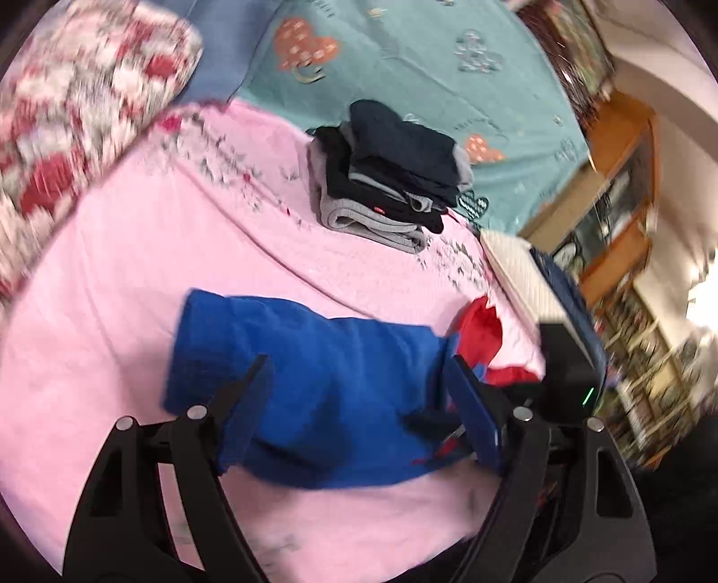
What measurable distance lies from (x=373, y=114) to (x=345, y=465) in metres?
0.453

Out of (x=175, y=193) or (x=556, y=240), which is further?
(x=556, y=240)

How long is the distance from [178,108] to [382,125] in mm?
395

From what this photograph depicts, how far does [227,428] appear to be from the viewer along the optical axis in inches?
2.64

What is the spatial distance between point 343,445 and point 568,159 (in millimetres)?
1226

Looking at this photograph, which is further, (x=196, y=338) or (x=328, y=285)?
(x=328, y=285)

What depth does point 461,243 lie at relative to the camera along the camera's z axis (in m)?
0.770

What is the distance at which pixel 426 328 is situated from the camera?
354 mm

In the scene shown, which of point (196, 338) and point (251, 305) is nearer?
point (196, 338)

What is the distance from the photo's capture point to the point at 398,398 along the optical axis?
0.258 m

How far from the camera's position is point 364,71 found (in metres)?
0.497

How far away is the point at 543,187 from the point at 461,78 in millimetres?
617

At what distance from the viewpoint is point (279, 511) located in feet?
0.459

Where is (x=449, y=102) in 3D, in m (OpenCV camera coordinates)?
(0.242, -0.489, 0.591)

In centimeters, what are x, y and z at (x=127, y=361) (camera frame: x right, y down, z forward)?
(-18.2, 6.0, 15.3)

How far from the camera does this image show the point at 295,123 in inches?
22.44

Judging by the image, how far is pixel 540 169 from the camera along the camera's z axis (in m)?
0.813

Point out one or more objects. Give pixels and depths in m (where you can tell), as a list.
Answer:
- pants (323, 381): 0.209 m
- pink bed cover (135, 278): 0.198 m
- floral pillow (67, 112)
